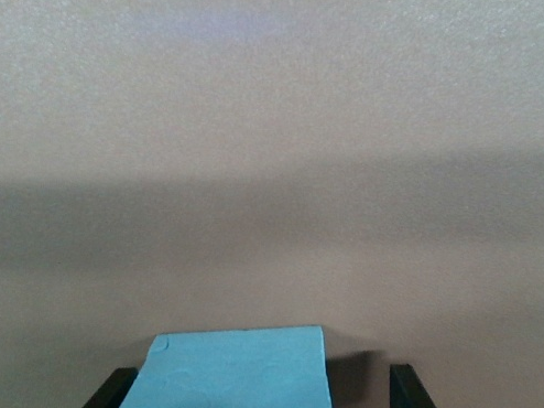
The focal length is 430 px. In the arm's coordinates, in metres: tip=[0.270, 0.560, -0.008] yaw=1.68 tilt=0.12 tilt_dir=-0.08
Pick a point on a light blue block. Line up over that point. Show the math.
Light blue block: pixel (221, 404)
Where the gripper would land: (266, 370)
Offset right in the picture ≈ -0.009 m
Offset up in the picture ≈ 0.018 m (measured in the arm's xy plane; from this camera angle, the point appears below the landing spot)
Picture right, in the arm's axes = (cos(yaw), sin(yaw)) = (cos(1.68), sin(1.68)) = (-0.109, 0.994)
Picture up, in the arm's axes = (-sin(yaw), cos(yaw)) = (-0.994, -0.109)
Move = offset right × picture right + offset up × picture up = -0.009 × (-0.109, 0.994) + 0.018 × (-0.994, -0.109) = (-0.017, -0.011) m
Goal = tip + move = (0.270, 0.560) + (-0.017, -0.011) = (0.253, 0.549) m
Length of the move = √((-0.017)² + (-0.011)²) = 0.02025 m
Lined up before the move (within 0.02 m)? 0.02025 ≥ 0.02, so no
